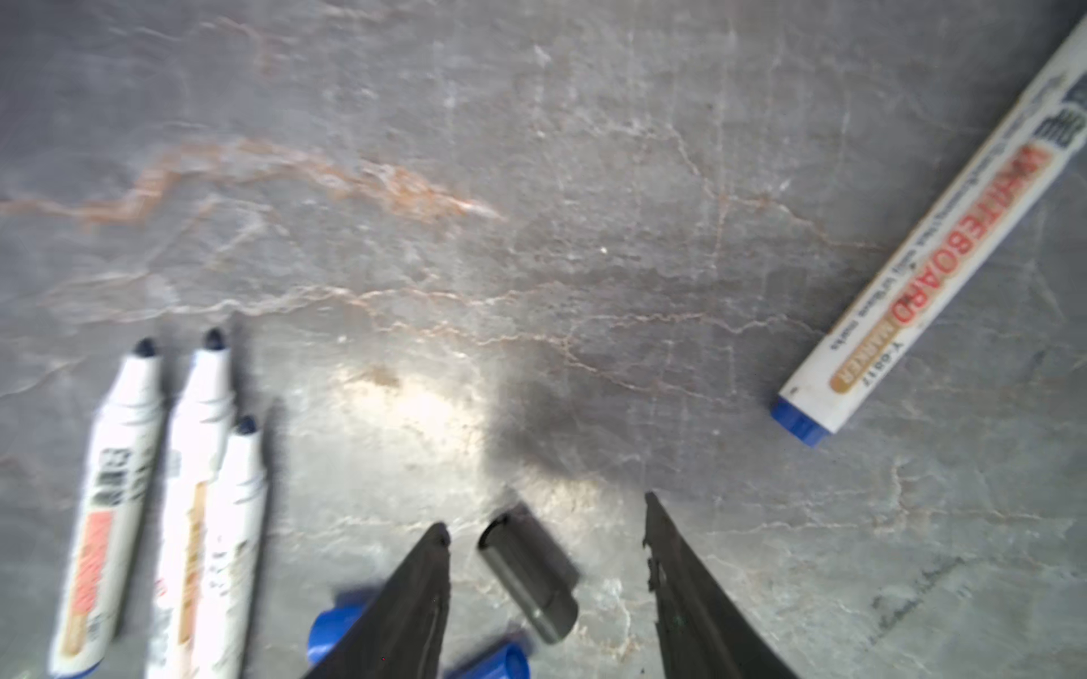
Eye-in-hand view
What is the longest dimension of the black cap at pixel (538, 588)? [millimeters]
39 mm

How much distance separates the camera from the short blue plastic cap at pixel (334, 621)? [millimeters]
122 mm

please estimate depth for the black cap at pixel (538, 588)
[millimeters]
114 mm

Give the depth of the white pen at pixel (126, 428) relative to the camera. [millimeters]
111 mm

